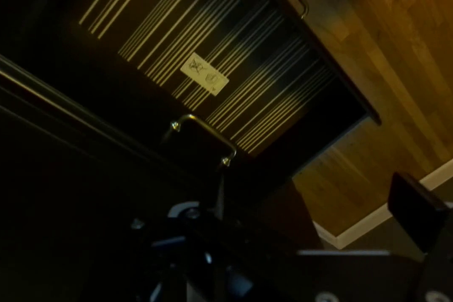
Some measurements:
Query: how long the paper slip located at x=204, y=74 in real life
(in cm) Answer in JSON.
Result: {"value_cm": 9.8}
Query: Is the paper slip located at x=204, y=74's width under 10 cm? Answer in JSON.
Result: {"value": true}
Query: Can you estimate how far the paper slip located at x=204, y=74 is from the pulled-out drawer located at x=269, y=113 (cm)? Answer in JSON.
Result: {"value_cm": 18.6}
